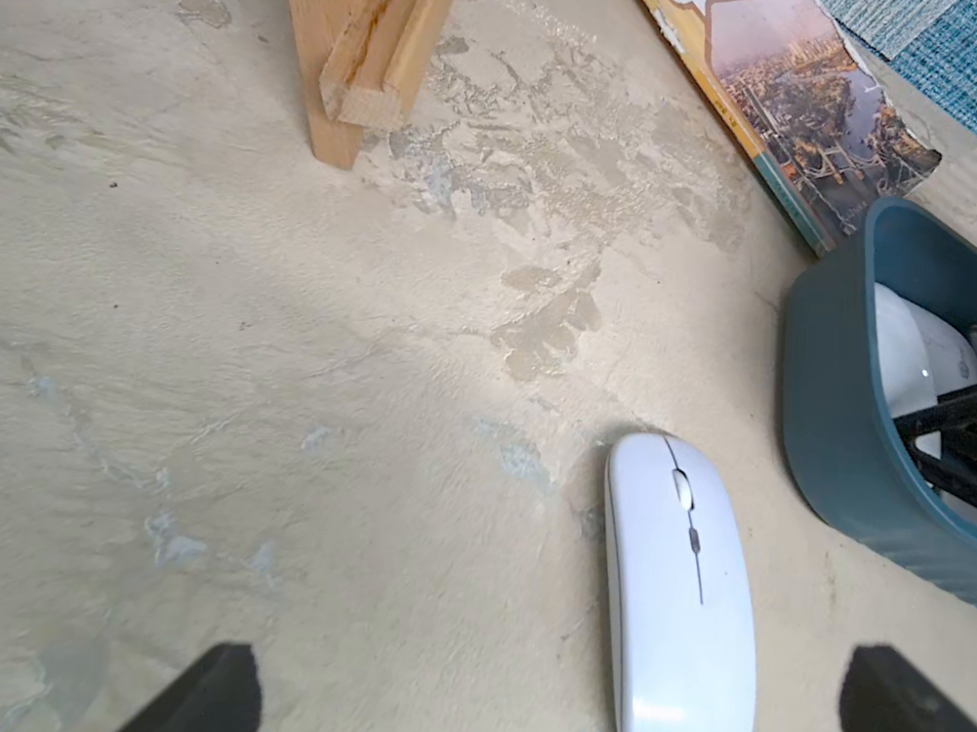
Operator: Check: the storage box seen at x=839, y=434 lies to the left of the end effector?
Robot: No.
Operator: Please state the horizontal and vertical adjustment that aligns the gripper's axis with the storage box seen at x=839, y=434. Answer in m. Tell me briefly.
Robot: Shift 0.116 m right and 0.080 m down.
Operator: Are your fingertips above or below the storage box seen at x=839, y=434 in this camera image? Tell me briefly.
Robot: The fingertips appear below the storage box seen at x=839, y=434 in the camera image.
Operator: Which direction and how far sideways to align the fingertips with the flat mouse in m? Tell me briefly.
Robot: For the flat mouse: 0.038 m right.
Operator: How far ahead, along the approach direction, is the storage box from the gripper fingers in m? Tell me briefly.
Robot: 0.157 m in the pointing direction.
